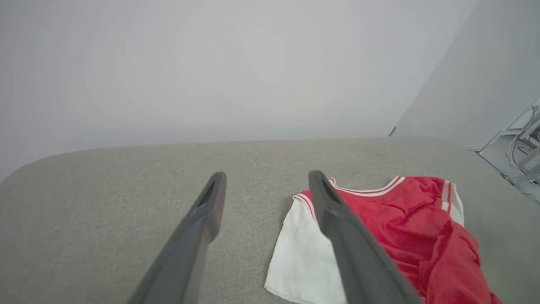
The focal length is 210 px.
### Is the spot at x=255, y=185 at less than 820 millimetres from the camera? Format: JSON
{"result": true}

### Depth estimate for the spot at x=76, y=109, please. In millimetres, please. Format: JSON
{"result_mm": 447}

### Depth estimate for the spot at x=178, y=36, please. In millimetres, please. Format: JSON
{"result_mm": 396}

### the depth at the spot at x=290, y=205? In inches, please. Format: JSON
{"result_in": 12.6}

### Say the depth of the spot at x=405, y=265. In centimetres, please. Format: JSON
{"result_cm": 25.2}

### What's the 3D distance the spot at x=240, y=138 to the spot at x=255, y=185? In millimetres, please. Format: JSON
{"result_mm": 277}

